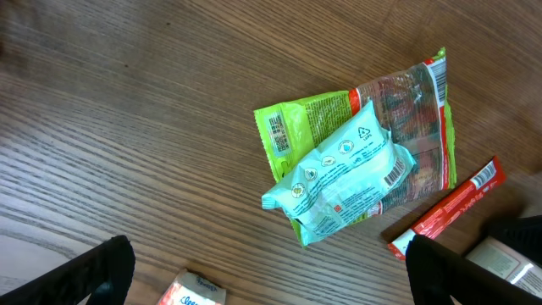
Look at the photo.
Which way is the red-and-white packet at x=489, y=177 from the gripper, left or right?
Right!
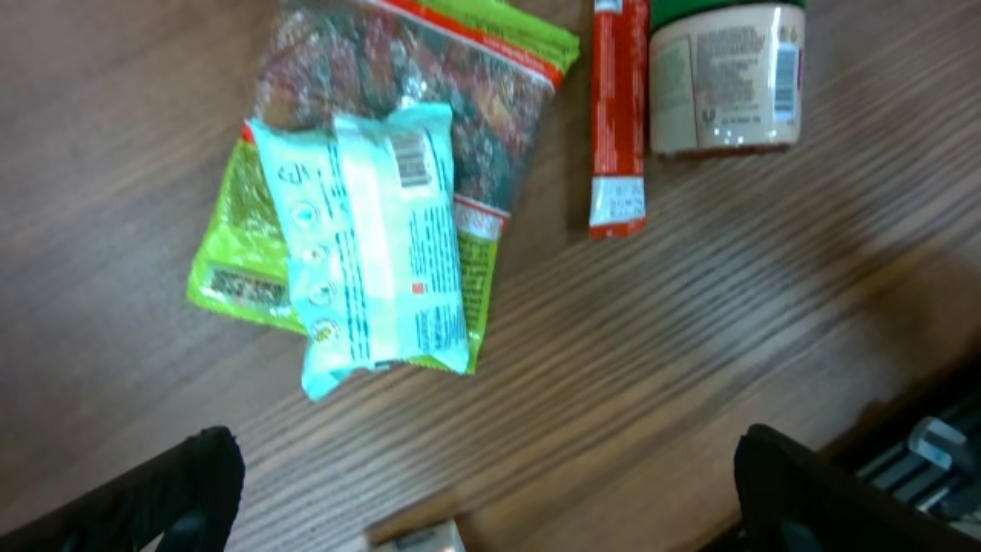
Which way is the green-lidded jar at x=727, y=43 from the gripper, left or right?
Right!
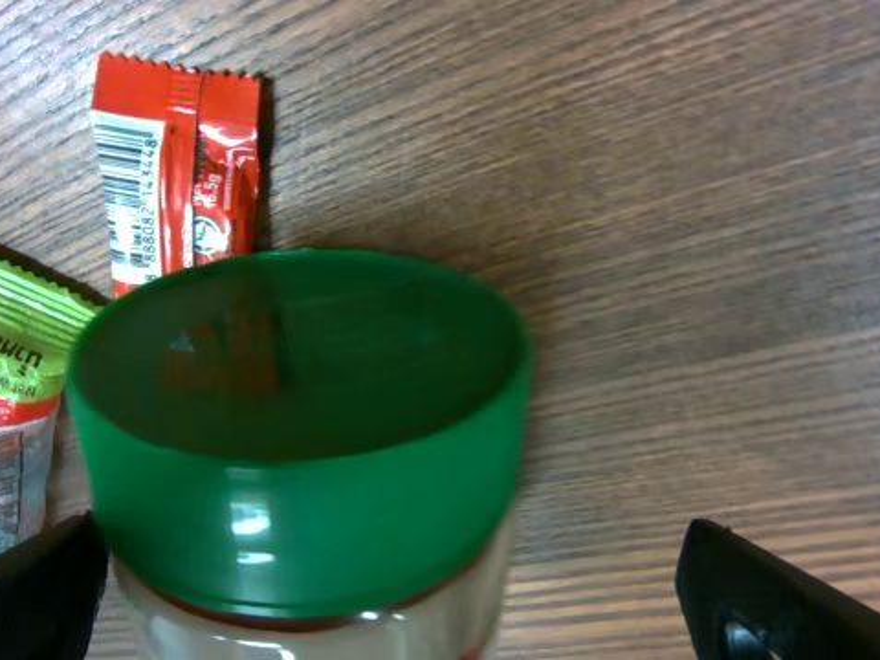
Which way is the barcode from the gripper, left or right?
Left!
